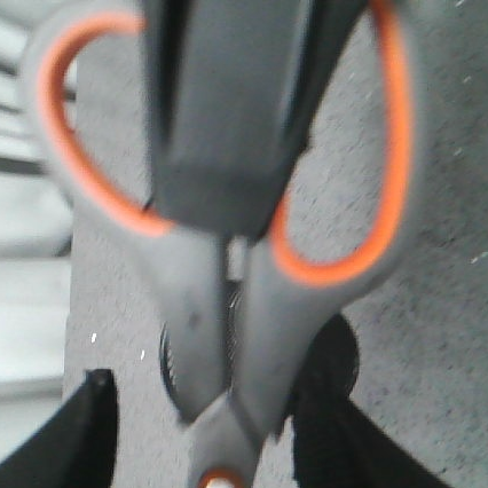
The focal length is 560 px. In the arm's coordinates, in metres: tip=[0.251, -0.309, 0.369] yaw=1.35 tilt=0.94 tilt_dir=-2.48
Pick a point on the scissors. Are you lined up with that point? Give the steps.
Scissors: at (219, 311)
Spot straight below the gripper: (206, 412)
Gap right in the picture ≈ 0.012 m
Gap up in the picture ≈ 0.020 m
Picture right, in the arm's axes = (cos(yaw), sin(yaw)) = (cos(1.35), sin(1.35)) = (0.219, 0.976)
Picture up, in the arm's axes = (-sin(yaw), cos(yaw)) = (-0.976, 0.219)
Move = gap right × picture right + gap up × picture up = 0.012 × (0.219, 0.976) + 0.020 × (-0.976, 0.219) = (-0.017, 0.016) m
New position = tip + move = (0.251, -0.309) + (-0.017, 0.016) = (0.234, -0.293) m
Length of the move = √((-0.017)² + 0.016²) = 0.023 m
Lined up (within 0.02 m)? 0.023 ≥ 0.02, so no
